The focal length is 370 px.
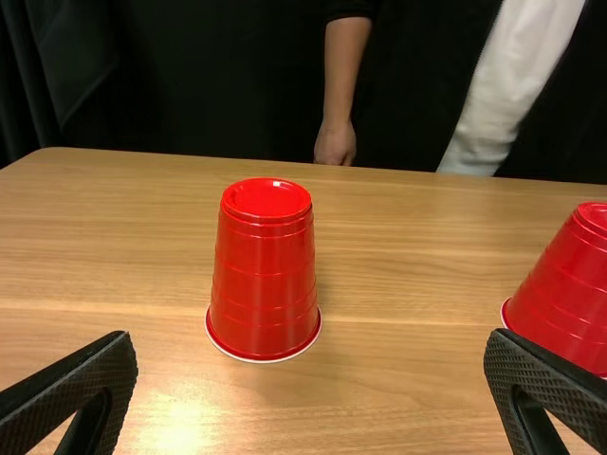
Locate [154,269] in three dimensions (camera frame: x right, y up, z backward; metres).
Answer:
(-0.145, -0.042, -0.352)

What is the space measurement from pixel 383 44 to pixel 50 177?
1.725 ft

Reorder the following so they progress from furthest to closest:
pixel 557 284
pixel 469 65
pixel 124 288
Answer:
pixel 469 65
pixel 124 288
pixel 557 284

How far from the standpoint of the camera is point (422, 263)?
397 millimetres

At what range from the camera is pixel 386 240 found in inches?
16.91

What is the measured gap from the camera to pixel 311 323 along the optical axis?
287 mm

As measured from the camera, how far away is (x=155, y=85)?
2.066 feet

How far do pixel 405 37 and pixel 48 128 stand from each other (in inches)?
24.87

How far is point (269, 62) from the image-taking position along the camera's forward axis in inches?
24.40

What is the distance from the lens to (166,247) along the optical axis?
38.2 cm

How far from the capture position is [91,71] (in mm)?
606

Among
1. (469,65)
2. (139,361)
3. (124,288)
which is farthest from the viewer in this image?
(469,65)

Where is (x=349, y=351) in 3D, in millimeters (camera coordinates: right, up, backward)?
(33, -97, -287)

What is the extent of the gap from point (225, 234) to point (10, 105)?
62.3 cm

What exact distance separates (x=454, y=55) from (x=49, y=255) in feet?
1.99

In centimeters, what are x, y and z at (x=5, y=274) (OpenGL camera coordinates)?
(-27.0, -4.4, -32.8)

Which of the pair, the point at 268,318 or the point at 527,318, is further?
the point at 527,318

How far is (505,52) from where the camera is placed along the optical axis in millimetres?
567

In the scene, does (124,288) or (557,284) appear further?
(124,288)

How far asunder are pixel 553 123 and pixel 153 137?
709 mm

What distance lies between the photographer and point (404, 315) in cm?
32.6

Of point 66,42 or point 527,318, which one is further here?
point 66,42

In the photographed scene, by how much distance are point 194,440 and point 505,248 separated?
385 millimetres
